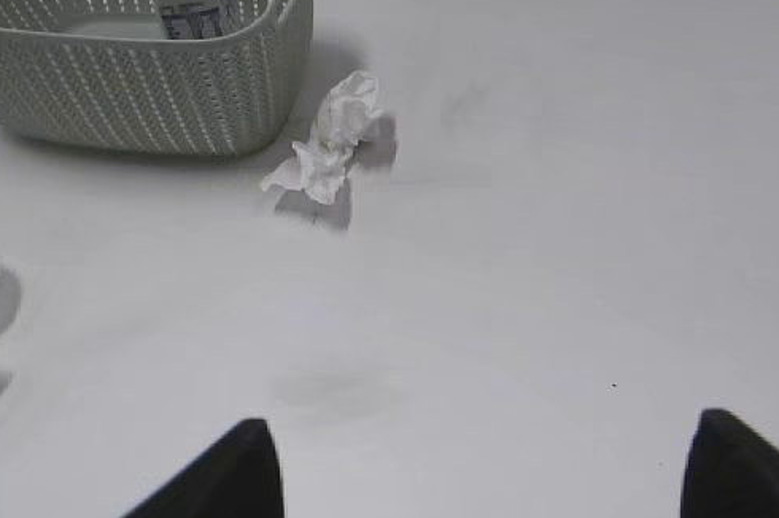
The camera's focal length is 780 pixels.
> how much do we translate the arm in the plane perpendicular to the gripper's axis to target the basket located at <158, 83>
left by 16.3 centimetres, up by 1.5 centimetres
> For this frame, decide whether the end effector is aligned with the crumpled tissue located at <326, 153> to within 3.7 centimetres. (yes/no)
no
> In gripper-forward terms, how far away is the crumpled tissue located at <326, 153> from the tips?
35.3 centimetres
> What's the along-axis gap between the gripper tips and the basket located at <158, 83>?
32.2 centimetres
